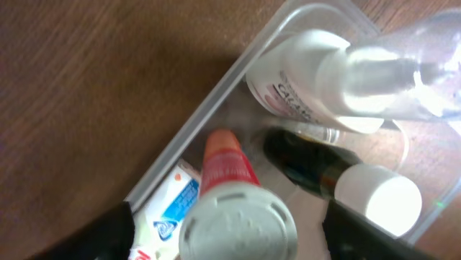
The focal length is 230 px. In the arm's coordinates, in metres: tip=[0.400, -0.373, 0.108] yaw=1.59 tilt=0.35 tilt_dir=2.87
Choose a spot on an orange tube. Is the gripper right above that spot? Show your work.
Orange tube: at (225, 160)
Where the gripper would land: (228, 213)
Gap right in the picture ≈ -0.001 m
Gap up in the picture ≈ 0.020 m
Picture right, in the arm's axes = (cos(yaw), sin(yaw)) = (cos(1.59), sin(1.59)) = (-0.019, 1.000)
Picture up, in the arm's axes = (-sin(yaw), cos(yaw)) = (-1.000, -0.019)
Move = gap right × picture right + gap up × picture up = -0.001 × (-0.019, 1.000) + 0.020 × (-1.000, -0.019) = (-0.020, -0.001) m
New position = tip + move = (0.400, -0.373) + (-0.020, -0.001) = (0.380, -0.374) m
Length of the move = √((-0.020)² + (-0.001)²) = 0.02002 m
Lined up (within 0.02 m)? 0.02002 ≥ 0.02, so no
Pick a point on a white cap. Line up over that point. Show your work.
White cap: at (374, 194)
Where the gripper would land: (228, 213)
Gap right in the picture ≈ 0.061 m
Gap up in the picture ≈ 0.008 m
Picture right, in the arm's axes = (cos(yaw), sin(yaw)) = (cos(1.59), sin(1.59)) = (-0.019, 1.000)
Picture up, in the arm's axes = (-sin(yaw), cos(yaw)) = (-1.000, -0.019)
Move = gap right × picture right + gap up × picture up = 0.061 × (-0.019, 1.000) + 0.008 × (-1.000, -0.019) = (-0.009, 0.061) m
New position = tip + move = (0.400, -0.373) + (-0.009, 0.061) = (0.391, -0.312) m
Length of the move = √((-0.009)² + 0.061²) = 0.062 m
Lined up before the move (within 0.02 m)? 0.062 ≥ 0.02, so no
